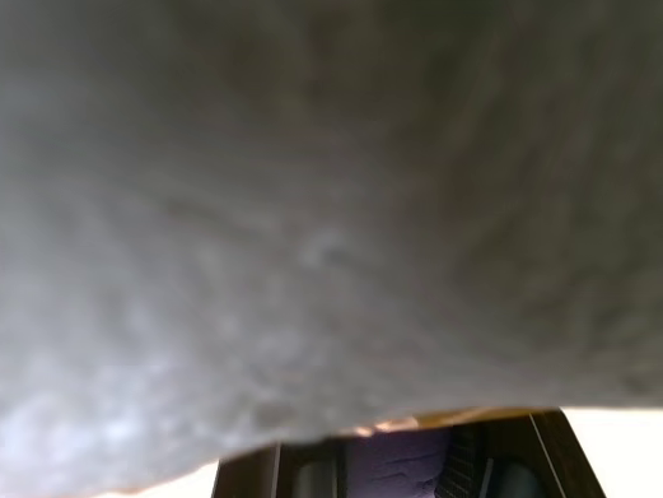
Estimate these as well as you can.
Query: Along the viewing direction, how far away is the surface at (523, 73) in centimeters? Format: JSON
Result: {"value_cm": 4.1}
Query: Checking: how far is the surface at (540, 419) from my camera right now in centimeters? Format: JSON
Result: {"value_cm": 6.4}
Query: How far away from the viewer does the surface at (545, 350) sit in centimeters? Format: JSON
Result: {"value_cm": 5.3}
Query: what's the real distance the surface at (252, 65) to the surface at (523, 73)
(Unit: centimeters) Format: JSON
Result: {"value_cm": 2.2}
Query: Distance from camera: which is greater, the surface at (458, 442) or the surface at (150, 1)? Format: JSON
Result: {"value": "surface at (458, 442)"}
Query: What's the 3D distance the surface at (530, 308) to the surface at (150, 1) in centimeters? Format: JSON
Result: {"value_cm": 4.2}
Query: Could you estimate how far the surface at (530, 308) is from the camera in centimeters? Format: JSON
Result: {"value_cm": 4.9}
